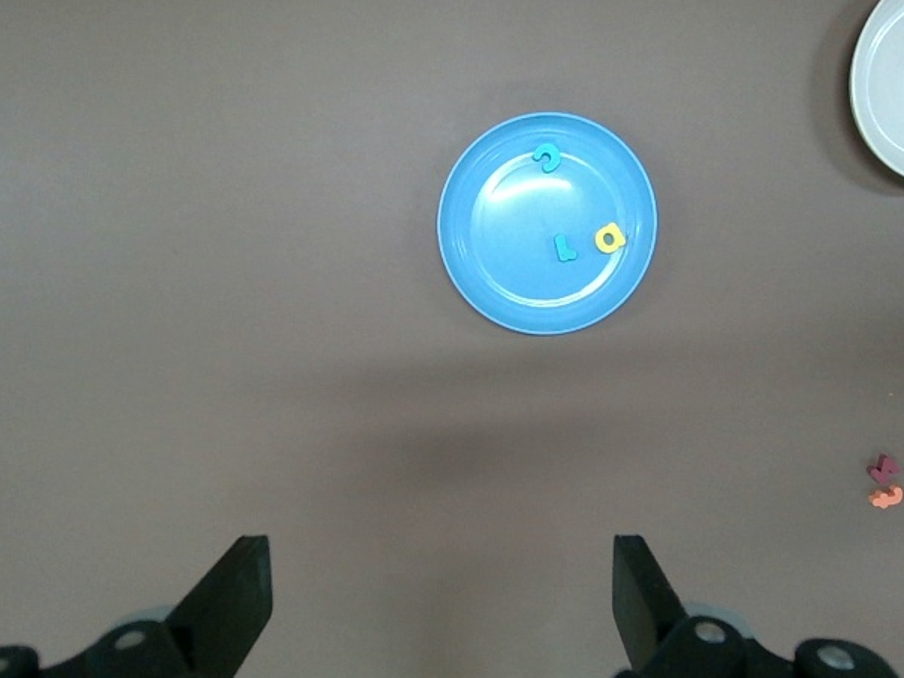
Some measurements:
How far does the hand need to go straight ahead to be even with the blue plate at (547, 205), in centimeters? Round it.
About 39 cm, forward only.
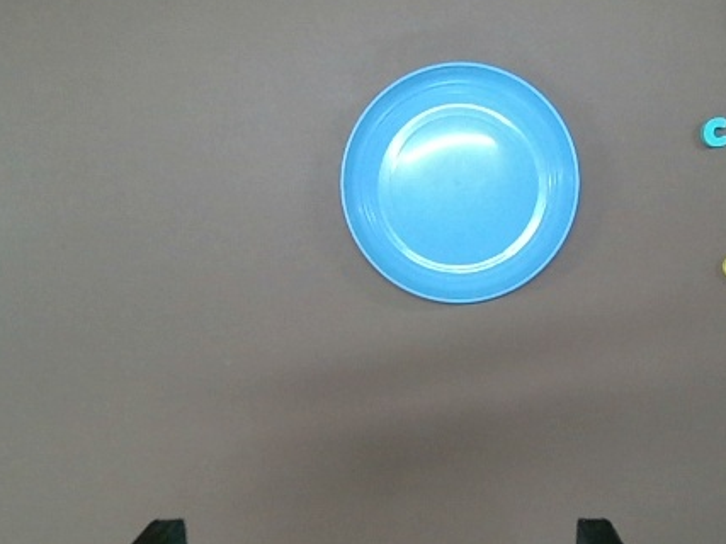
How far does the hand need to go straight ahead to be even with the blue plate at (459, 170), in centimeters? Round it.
About 41 cm, forward only.
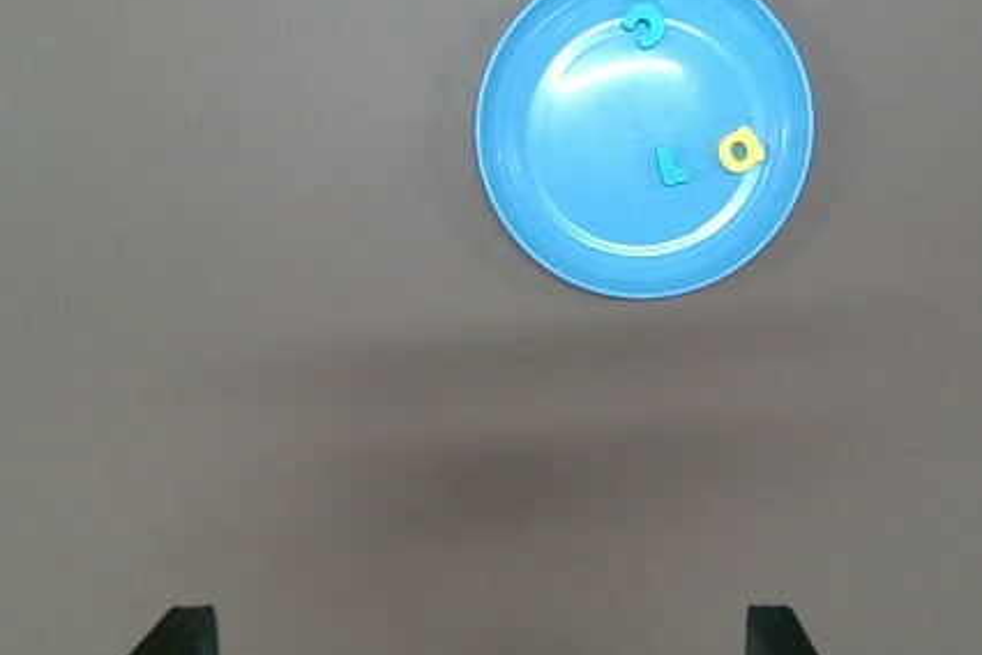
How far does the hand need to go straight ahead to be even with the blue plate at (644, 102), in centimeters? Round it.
About 39 cm, forward only.
